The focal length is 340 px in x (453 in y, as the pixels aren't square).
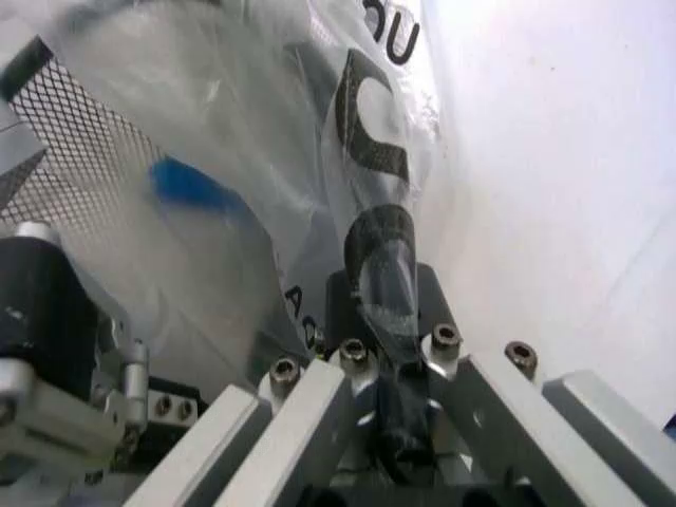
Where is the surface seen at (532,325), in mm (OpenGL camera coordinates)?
(220, -58, -386)

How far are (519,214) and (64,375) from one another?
38.0 cm

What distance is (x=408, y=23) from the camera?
0.293 meters

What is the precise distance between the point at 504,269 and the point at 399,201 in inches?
12.21

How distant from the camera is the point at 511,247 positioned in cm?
36.9

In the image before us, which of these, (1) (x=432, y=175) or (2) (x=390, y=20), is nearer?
(2) (x=390, y=20)

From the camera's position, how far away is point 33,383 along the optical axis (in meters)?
0.074

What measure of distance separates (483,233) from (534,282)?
70mm

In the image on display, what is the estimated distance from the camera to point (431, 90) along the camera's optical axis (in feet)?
0.992

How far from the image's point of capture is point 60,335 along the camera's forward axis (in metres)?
0.082

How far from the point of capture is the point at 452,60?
333 mm

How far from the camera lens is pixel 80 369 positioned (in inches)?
3.45

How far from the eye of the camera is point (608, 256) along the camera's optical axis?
35.1 cm

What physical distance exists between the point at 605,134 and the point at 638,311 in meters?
0.148

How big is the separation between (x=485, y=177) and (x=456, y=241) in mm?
58

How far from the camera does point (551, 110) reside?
12.88 inches

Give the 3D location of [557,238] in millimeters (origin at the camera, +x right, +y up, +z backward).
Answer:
(228, 15, -357)

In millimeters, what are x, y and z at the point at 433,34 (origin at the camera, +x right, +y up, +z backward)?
(92, 161, -330)

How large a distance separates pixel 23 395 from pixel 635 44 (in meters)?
0.432

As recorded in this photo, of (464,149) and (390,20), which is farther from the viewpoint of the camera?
(464,149)
